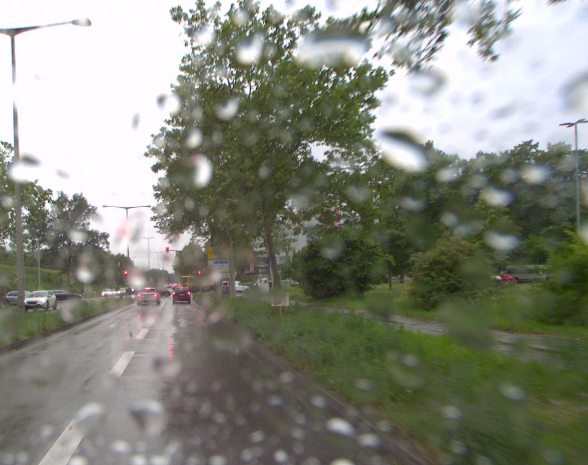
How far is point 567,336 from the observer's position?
8416 millimetres

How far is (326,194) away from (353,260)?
61.9ft

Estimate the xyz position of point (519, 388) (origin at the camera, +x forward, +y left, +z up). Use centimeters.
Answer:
(631, -249, -180)

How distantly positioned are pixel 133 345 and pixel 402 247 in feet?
136

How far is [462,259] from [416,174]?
5062 centimetres

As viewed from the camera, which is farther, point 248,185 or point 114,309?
point 114,309

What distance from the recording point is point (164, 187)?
34279 millimetres

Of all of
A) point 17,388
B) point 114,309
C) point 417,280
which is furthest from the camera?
point 114,309

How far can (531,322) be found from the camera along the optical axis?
51.7ft

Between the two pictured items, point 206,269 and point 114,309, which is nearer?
point 114,309

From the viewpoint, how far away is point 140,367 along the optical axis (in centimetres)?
857

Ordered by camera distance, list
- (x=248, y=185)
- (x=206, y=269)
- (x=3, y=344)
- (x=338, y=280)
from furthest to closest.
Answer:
(x=206, y=269) > (x=338, y=280) > (x=248, y=185) > (x=3, y=344)

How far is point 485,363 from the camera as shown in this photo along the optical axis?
7917 mm

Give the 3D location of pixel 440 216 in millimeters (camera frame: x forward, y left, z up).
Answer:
(75973, -19095, 1770)

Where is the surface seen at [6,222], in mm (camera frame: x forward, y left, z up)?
(29465, 19262, 876)

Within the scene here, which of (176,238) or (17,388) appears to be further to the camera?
(176,238)

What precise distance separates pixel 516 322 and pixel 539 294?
230cm

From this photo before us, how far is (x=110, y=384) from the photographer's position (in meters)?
6.91

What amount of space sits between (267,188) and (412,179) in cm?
5859

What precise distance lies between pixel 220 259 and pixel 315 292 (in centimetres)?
1121

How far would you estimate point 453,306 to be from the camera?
21.7 metres

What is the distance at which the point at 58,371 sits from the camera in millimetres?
7921

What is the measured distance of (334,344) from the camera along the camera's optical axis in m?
8.87
